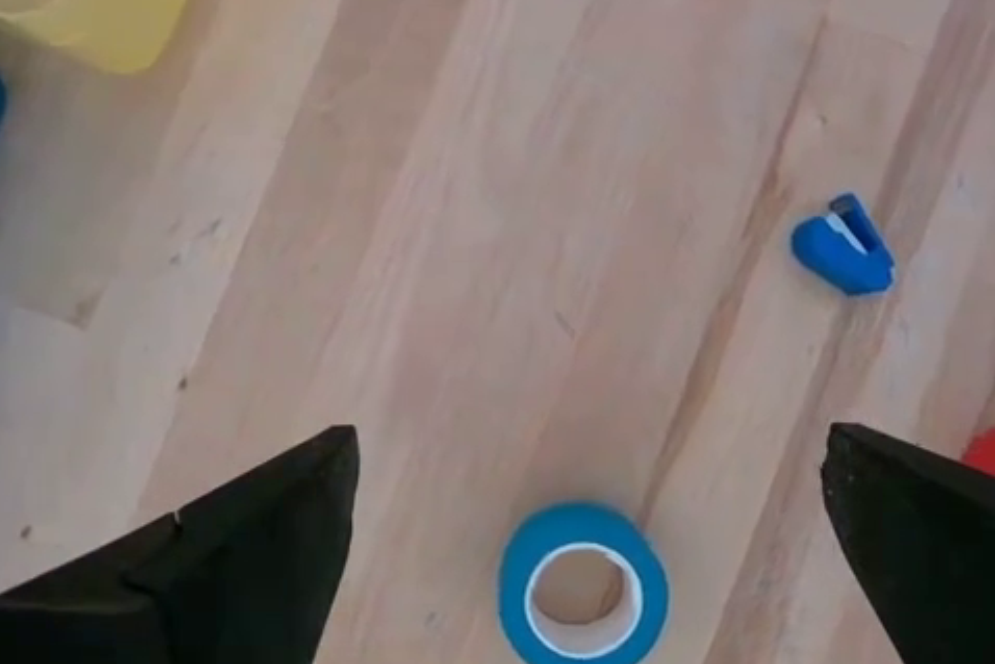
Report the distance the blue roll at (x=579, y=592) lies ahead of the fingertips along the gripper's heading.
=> Around 11.7 cm
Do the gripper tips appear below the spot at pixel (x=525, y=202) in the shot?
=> Yes
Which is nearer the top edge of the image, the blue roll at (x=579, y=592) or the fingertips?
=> The fingertips
